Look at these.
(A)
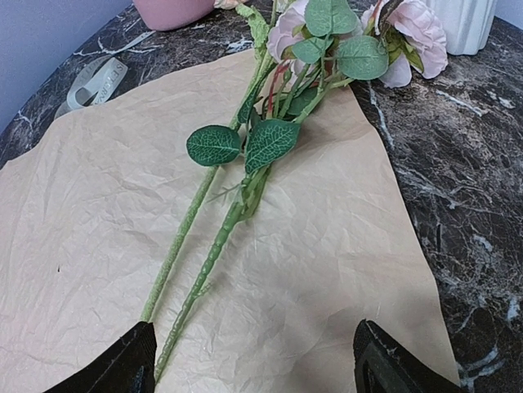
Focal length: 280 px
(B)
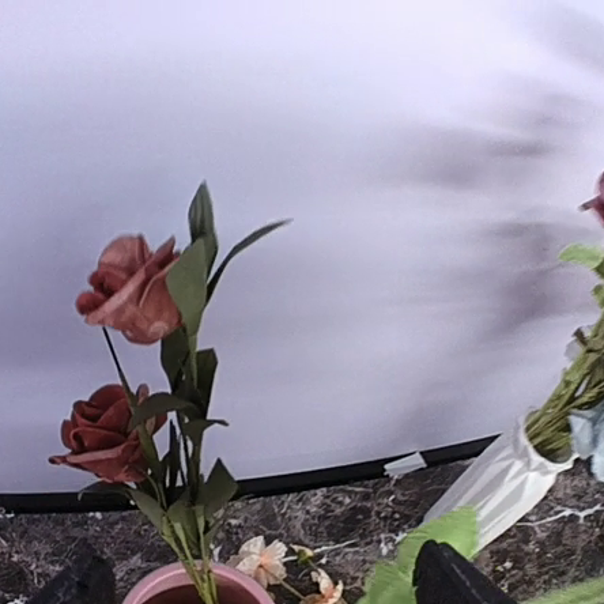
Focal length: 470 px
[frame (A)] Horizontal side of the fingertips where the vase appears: left
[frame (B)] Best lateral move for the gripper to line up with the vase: right.
